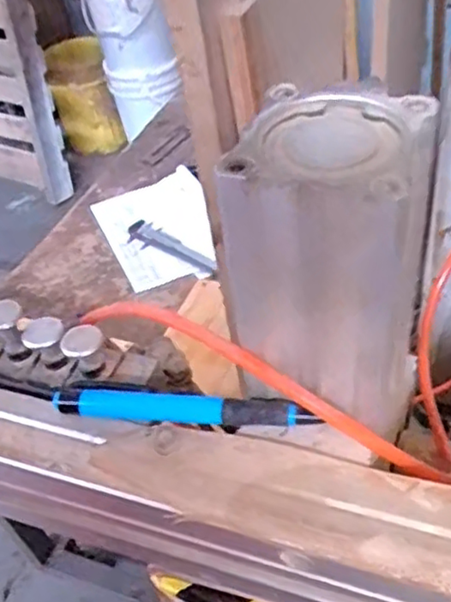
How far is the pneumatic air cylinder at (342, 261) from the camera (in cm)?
27.1
